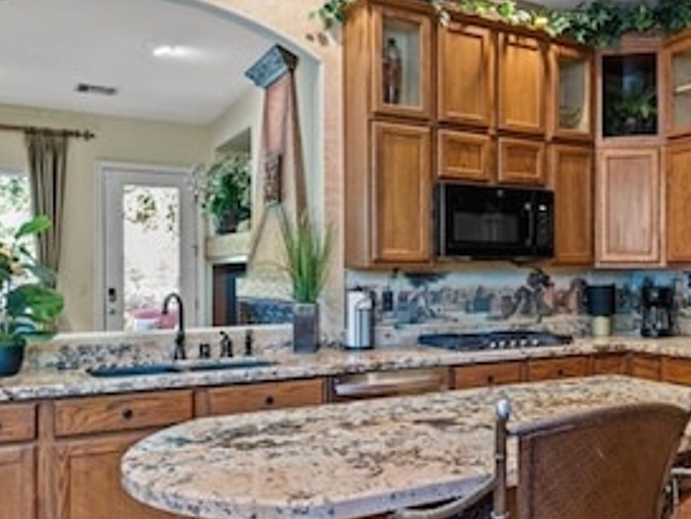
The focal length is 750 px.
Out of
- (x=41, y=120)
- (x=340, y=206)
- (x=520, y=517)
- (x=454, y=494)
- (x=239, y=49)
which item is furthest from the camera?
(x=41, y=120)

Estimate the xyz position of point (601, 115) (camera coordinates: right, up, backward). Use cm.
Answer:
(160, 91, -450)

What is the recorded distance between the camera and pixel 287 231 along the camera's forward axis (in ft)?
14.0

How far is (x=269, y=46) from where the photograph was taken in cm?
458

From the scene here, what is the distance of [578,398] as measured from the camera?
2122 mm

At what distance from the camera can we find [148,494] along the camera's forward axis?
1.49 meters

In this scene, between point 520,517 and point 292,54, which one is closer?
point 520,517

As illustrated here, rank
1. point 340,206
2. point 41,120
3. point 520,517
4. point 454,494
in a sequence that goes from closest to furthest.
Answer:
1. point 520,517
2. point 454,494
3. point 340,206
4. point 41,120

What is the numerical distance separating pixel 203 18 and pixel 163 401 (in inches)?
92.9

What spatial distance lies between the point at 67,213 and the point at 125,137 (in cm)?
72

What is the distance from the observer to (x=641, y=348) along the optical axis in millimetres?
3936

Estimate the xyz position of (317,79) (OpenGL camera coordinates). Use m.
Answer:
(-0.11, 0.97, -4.24)

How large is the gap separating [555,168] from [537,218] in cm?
35

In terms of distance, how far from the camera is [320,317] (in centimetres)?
416

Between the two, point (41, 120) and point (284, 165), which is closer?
point (284, 165)

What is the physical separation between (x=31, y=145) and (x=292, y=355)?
3.12 meters

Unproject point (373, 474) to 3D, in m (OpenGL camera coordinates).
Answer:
(0.06, -0.43, -1.51)

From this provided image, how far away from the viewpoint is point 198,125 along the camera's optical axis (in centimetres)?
610

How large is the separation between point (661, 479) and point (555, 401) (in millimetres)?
840

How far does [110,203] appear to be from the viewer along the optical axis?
5.94 meters

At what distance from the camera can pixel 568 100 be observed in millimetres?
4547

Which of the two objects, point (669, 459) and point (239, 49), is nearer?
point (669, 459)

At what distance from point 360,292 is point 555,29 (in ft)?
6.50
